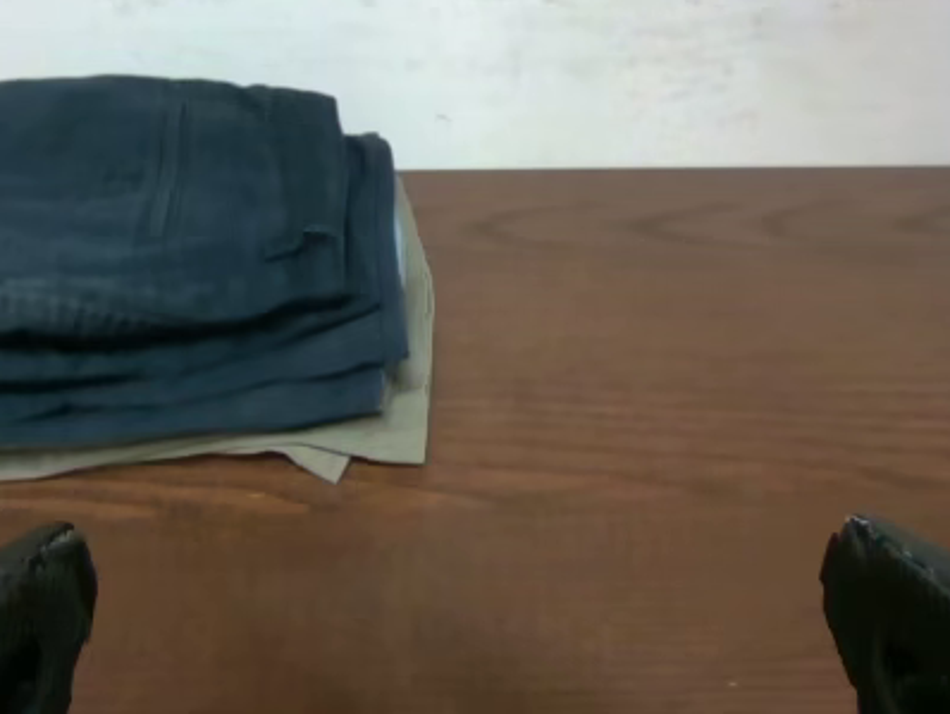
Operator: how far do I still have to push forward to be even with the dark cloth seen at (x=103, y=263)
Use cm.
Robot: 23.7 cm
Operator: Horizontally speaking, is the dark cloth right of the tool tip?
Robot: no
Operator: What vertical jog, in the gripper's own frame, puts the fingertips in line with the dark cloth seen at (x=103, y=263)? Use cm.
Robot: down 6.9 cm
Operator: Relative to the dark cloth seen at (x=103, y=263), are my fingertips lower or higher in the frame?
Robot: lower
